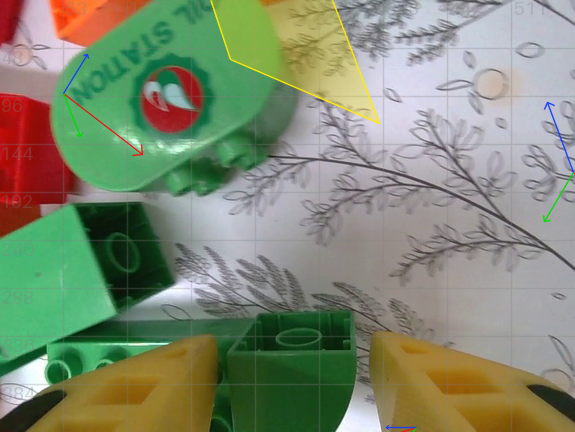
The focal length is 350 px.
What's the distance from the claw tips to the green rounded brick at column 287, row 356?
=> 1.2 centimeters.
